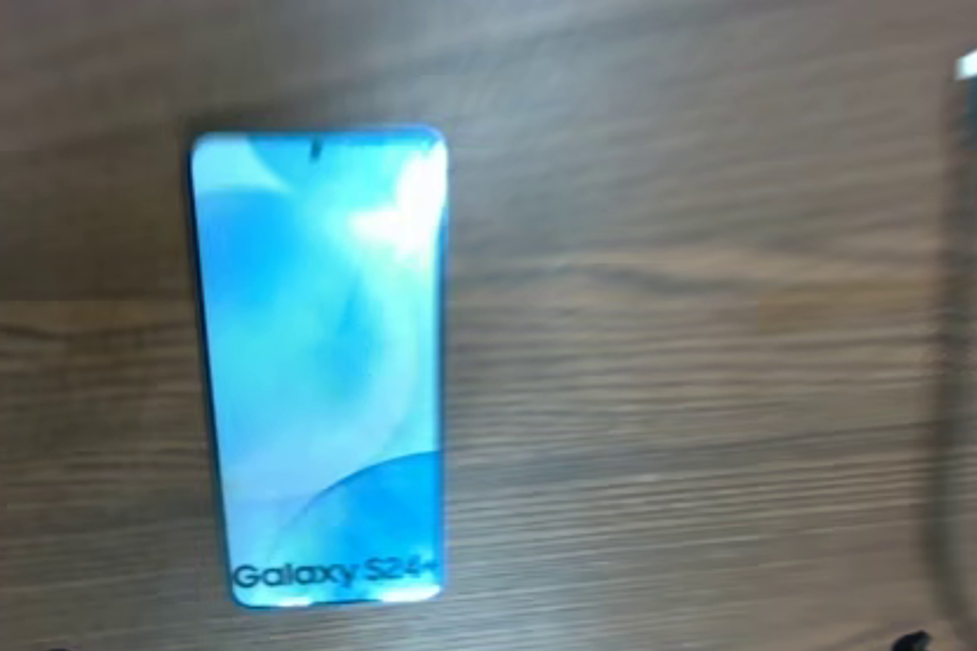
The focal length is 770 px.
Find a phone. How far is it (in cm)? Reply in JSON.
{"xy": [320, 203], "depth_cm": 22.5}
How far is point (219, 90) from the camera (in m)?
0.220
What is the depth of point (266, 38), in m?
0.217
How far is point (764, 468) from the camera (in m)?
0.289
